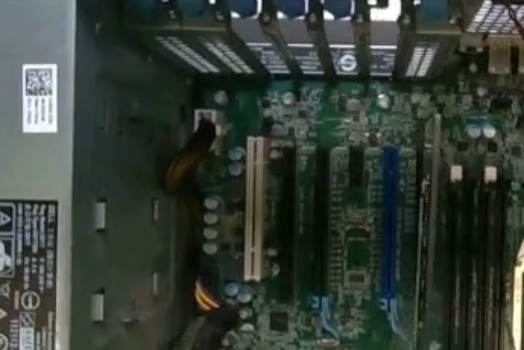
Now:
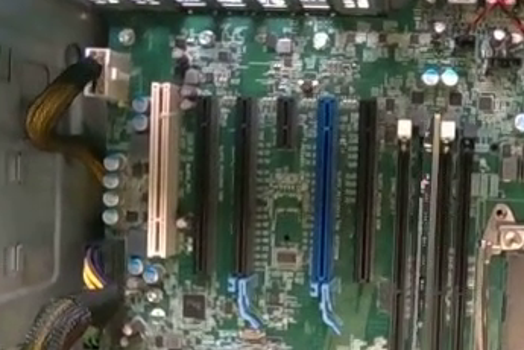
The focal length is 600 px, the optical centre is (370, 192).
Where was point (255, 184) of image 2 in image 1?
[330, 218]
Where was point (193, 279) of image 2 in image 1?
[278, 298]
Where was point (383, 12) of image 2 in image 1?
[433, 78]
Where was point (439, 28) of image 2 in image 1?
[481, 92]
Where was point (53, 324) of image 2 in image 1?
[198, 336]
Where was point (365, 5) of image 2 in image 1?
[423, 74]
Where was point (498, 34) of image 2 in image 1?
out of view
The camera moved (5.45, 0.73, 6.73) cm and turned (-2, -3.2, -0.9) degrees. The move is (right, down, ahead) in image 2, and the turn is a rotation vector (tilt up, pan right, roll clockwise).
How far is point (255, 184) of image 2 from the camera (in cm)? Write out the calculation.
Match in image 1: (330, 218)
Lens distortion: small
With the camera's turn undone = (330, 218) rotated by (2, 3.2, 0.9) degrees = (363, 197)
Disparity in x = 363 - 255 = 108 px
Pixels from centre = 363 - 370 = -7 px
Depth = (focal length * move right - pixels from centre * move ahead) / disparity = (600 * 5.45 - (-7) * 6.73) / 108 = (3270 - (-47.11)) / 108 = 3317.11 / 108 = 30.7 cm
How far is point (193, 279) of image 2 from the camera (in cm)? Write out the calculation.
Match in image 1: (278, 298)
Lens distortion: small
With the camera's turn undone = (278, 298) rotated by (2, 3.2, 0.9) degrees = (311, 275)
Disparity in x = 311 - 193 = 118 px
Pixels from centre = 311 - 370 = -59 px
Depth = (focal length * move right - pixels from centre * move ahead) / disparity = (600 * 5.45 - (-59) * 6.73) / 118 = (3270 - (-397.07)) / 118 = 3667.07 / 118 = 31.1 cm
